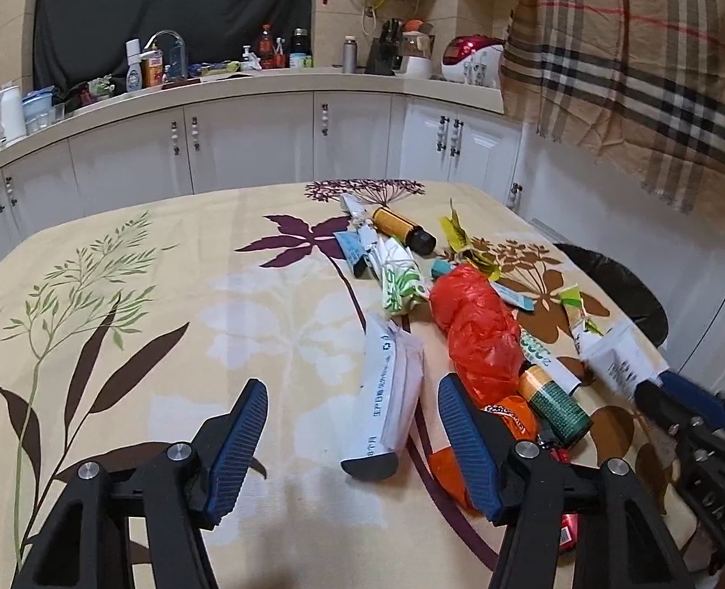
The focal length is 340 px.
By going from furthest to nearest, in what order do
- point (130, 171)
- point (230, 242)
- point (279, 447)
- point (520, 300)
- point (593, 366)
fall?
point (130, 171) > point (230, 242) > point (520, 300) > point (593, 366) > point (279, 447)

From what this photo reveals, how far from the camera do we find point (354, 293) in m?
0.25

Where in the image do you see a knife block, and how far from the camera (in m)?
(385,49), 1.223 m

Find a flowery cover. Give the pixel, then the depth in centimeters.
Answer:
(128, 305), 22.0 centimeters

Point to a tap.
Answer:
[175, 33]

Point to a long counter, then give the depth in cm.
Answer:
(260, 83), 86.8 cm

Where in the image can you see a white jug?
(9, 114)

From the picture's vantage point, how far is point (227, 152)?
97.9cm

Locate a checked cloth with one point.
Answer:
[642, 60]

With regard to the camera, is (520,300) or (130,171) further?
(130,171)

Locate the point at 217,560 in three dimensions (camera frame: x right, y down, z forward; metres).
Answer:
(-0.059, 0.110, 0.095)

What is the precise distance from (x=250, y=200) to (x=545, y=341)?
1.188 feet

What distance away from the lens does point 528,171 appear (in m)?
0.69

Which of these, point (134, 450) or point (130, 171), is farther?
point (130, 171)

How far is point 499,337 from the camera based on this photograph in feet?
0.53

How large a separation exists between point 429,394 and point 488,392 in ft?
0.13

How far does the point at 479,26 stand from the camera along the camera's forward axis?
1106 millimetres

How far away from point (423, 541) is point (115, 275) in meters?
0.32

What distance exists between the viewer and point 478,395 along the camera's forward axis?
153 mm

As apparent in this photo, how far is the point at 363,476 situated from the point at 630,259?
25.37 inches

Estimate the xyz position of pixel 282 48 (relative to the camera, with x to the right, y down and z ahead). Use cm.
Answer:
(-37.9, -120.5, 128.0)

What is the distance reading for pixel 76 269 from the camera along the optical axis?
0.26 meters

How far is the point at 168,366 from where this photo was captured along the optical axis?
17.8 cm
